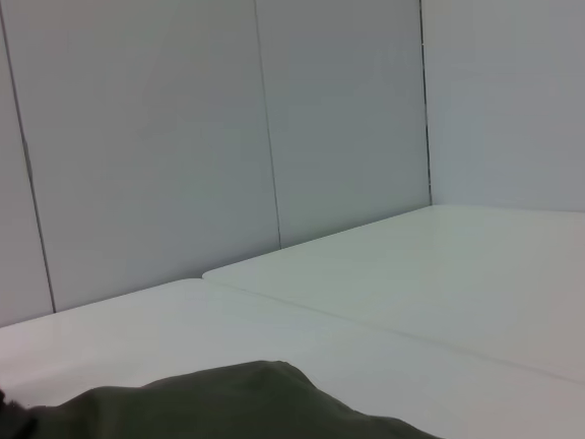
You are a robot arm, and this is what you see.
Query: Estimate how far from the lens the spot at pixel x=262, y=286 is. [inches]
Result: Approximately 33.7 in
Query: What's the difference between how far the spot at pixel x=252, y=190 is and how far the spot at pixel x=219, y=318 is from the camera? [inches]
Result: Approximately 11.6 in
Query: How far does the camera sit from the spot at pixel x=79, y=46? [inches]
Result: Approximately 32.6 in
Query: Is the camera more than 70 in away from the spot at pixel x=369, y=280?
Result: Nope
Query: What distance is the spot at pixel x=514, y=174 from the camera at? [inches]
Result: Approximately 45.5 in
